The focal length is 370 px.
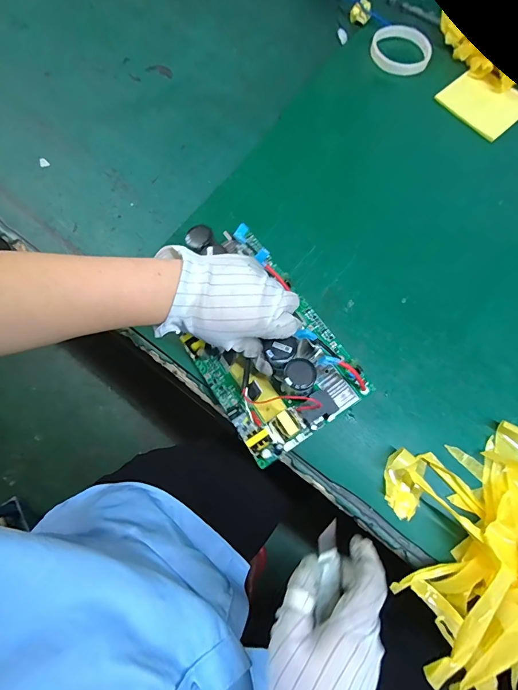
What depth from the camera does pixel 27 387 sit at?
113.1cm

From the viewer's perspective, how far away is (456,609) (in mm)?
338

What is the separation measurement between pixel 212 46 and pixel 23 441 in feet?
3.58

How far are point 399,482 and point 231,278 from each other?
26.5 cm

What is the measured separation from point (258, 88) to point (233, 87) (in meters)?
0.04

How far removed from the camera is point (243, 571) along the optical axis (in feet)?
1.59

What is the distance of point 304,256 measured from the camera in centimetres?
45.9

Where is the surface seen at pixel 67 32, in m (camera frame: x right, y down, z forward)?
(-0.294, -0.479, 0.569)

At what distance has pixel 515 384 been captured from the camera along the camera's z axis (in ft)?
1.35

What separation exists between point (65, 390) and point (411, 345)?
105.9 centimetres

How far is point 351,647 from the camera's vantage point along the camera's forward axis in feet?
0.81

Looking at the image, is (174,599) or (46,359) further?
(46,359)

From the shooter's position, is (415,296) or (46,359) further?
(46,359)

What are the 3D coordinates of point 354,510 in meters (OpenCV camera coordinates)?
(0.096, 0.166, 0.370)

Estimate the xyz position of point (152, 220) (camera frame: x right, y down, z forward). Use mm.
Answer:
(-135, -158, 470)

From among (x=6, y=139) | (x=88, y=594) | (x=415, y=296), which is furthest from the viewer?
(x=6, y=139)

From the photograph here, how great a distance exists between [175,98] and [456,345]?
51.1 cm

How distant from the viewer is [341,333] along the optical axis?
1.396ft

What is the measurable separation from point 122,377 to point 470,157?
3.361 feet

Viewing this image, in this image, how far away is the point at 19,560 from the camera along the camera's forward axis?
8.28 inches

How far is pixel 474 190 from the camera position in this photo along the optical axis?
0.51 metres

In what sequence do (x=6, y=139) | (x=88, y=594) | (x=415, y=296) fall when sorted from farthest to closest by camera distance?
(x=6, y=139)
(x=415, y=296)
(x=88, y=594)

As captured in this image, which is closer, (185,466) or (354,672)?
(354,672)
